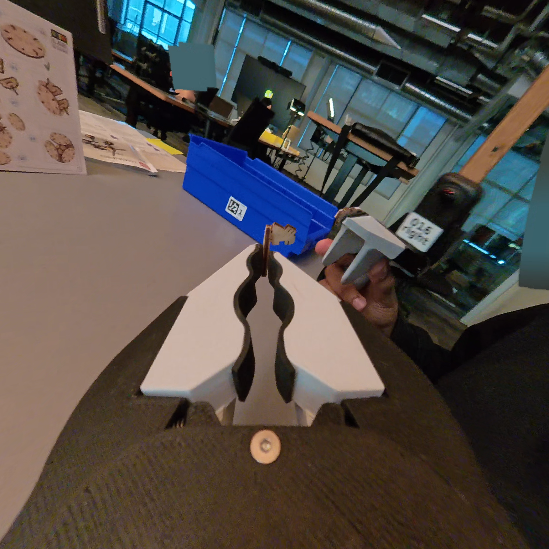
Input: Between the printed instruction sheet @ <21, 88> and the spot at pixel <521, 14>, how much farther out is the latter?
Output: roughly 2548 millimetres
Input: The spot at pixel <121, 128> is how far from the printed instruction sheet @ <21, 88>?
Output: roughly 415 millimetres
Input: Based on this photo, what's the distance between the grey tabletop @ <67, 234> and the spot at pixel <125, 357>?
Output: roughly 262 millimetres
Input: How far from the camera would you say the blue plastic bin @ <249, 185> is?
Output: roughly 444 millimetres
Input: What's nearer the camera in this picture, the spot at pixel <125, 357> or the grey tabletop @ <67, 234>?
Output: the spot at pixel <125, 357>
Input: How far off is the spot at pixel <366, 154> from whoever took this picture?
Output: roughly 1544 millimetres
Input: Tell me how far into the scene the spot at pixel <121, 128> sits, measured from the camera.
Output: roughly 651 millimetres
